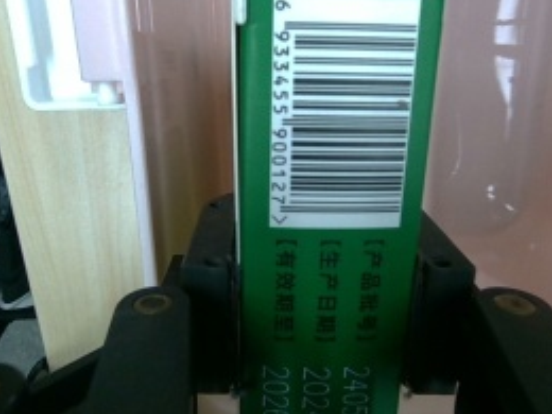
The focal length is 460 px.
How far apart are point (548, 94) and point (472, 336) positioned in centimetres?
17.9

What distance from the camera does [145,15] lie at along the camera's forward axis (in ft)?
0.291

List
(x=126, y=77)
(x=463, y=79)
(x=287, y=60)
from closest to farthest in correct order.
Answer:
(x=287, y=60)
(x=126, y=77)
(x=463, y=79)

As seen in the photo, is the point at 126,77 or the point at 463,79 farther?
the point at 463,79

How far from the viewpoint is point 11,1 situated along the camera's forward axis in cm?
10.0

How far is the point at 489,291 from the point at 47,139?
0.211 meters

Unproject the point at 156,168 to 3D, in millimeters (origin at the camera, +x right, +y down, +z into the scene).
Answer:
(-26, -8, 98)

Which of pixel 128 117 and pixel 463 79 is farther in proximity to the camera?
pixel 463 79

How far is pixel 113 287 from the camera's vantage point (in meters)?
0.247

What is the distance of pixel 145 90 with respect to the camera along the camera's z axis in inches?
3.58

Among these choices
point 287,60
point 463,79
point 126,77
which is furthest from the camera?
point 463,79

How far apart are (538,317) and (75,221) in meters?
0.218

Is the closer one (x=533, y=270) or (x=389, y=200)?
(x=389, y=200)

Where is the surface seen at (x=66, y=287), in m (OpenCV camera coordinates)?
(-0.113, 0.044, 0.247)

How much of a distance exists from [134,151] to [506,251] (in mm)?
208

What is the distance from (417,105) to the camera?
7.0cm

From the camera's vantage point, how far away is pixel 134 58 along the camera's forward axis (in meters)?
0.087

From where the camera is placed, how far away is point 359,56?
6.7 cm

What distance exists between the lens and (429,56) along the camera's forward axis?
0.068 metres

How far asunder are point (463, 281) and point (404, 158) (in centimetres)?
2.4

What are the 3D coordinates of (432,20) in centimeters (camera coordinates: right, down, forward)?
(2.2, -2.7, 6.6)

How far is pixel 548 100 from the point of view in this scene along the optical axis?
210 mm

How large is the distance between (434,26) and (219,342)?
61 mm
